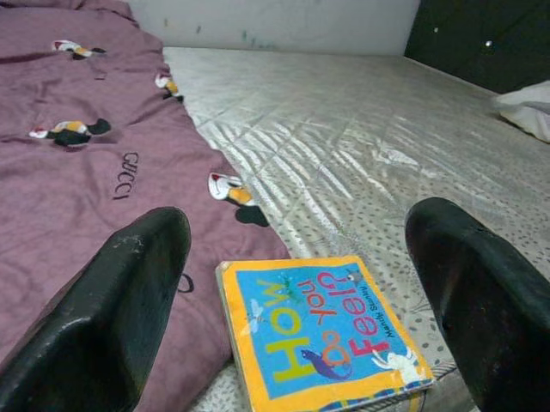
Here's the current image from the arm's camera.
[INFO] depth at point (272, 243): 445 millimetres.
[INFO] point (440, 276) z-depth: 83 millimetres.
[INFO] viewer distance to point (80, 75): 774 millimetres.
[INFO] deeper of point (49, 263) and point (362, 130): Point (362, 130).
